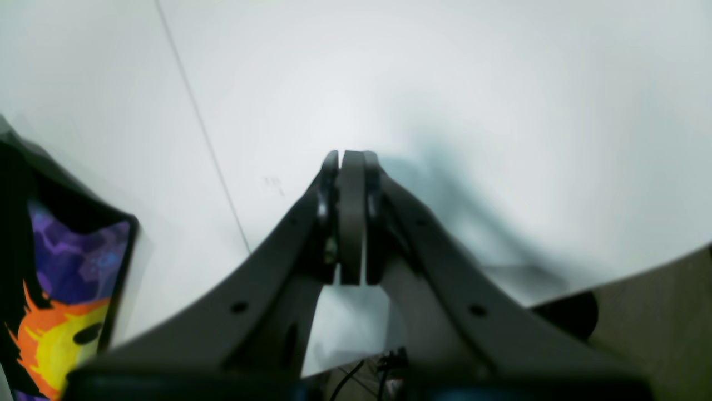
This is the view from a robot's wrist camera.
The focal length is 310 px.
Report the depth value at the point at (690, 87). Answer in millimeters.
144
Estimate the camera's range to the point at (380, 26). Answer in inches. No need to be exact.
7
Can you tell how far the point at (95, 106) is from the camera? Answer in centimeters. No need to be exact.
23
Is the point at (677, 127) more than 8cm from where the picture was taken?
Yes.
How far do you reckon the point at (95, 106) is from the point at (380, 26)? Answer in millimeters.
219
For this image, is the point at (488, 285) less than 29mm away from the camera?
No.
